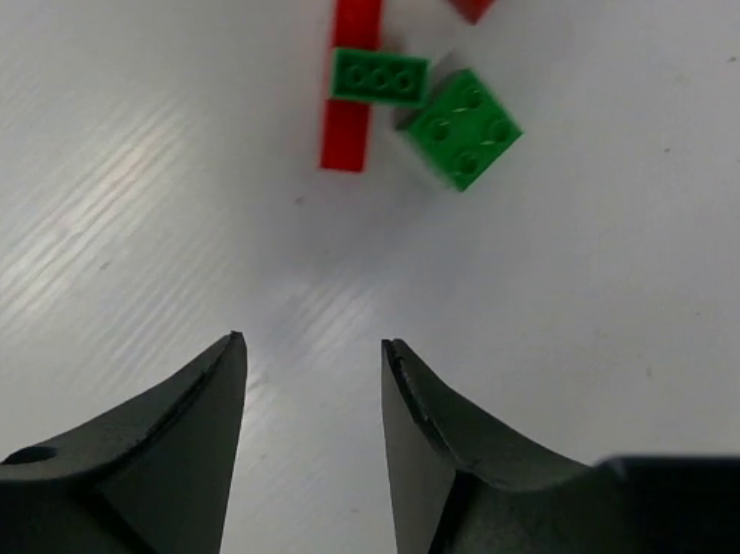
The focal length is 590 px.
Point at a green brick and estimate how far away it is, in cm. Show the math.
Pixel: (381, 78)
Edge pixels: (332, 73), (427, 83)
Span in pixels = √((427 - 332)² + (83 - 73)²) = 96 px
True span ≈ 3.1 cm
Distance = focal length × true span / span in pixels = 590 × 3.1 / 96 = 19.1 cm
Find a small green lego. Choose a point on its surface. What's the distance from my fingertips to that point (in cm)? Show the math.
Where the fingertips would meet: pixel (311, 348), depth ≈ 14.9 cm
Small green lego: pixel (463, 130), depth ≈ 20.5 cm
Forward = object depth - fingertip depth = 20.5 - 14.9 = 5.6 cm
Right of the fingertips ≈ 5.1 cm
Down from the fingertips ≈ -7.0 cm
Total distance = √(forward² + right² + down²) = √(5.6² + 5.1² + (-7.0)²) = 10.3 cm
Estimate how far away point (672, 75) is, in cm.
22.9
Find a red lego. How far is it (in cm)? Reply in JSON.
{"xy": [358, 11], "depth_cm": 19.1}
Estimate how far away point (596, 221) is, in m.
0.241
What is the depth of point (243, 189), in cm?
21.8
